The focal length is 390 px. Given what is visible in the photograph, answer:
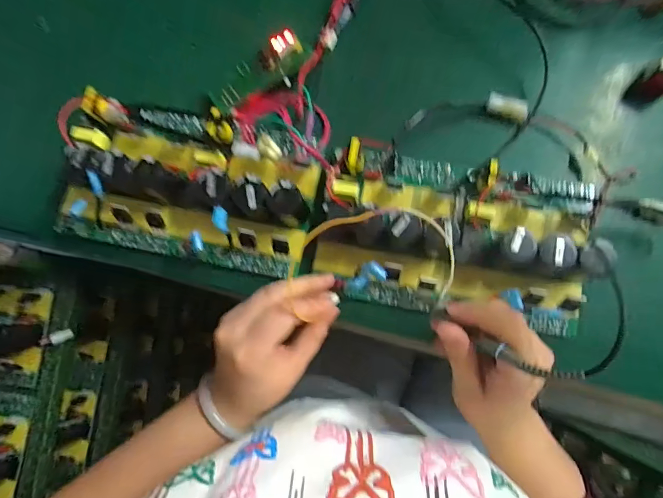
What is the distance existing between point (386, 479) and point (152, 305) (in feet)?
1.96

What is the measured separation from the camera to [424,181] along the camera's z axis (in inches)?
14.72

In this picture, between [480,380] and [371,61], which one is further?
[371,61]

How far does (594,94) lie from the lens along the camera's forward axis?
382 millimetres

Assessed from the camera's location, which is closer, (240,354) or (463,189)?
(240,354)

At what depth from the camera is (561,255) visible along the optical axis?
301 millimetres

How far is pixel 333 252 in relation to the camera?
377mm

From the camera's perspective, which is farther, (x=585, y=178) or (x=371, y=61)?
(x=371, y=61)

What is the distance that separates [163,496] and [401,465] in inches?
5.81

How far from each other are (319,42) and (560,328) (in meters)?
0.35

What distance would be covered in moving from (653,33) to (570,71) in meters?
0.08

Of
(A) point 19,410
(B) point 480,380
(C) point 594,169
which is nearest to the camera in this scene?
(B) point 480,380

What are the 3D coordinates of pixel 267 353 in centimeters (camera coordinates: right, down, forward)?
(-4.5, 7.5, 28.3)

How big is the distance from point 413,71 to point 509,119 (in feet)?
0.35

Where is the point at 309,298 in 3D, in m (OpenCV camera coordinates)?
(-0.016, 0.039, 0.305)

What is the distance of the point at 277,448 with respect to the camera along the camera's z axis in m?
0.26

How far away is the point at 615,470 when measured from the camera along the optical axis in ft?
2.13

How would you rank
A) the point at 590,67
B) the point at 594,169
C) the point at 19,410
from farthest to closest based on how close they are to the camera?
the point at 19,410, the point at 590,67, the point at 594,169

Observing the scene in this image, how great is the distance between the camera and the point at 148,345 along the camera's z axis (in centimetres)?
71.5

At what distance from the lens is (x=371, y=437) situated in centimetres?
28.1

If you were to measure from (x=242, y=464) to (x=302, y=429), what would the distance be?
0.05 metres

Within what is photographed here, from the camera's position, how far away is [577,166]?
35.6 cm

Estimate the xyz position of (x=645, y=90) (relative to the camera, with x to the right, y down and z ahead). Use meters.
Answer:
(0.285, -0.144, 0.349)
